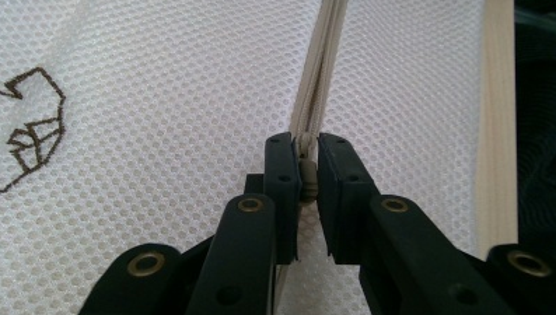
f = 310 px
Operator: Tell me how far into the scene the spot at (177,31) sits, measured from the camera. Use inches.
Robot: 5.7in.
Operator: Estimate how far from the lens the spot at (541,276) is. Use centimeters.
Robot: 5.4cm.
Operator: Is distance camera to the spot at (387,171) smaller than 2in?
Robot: No.
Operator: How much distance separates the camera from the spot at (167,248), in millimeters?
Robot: 63mm.
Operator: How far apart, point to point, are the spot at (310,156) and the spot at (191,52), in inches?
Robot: 3.1in.
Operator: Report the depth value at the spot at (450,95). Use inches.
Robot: 5.8in.
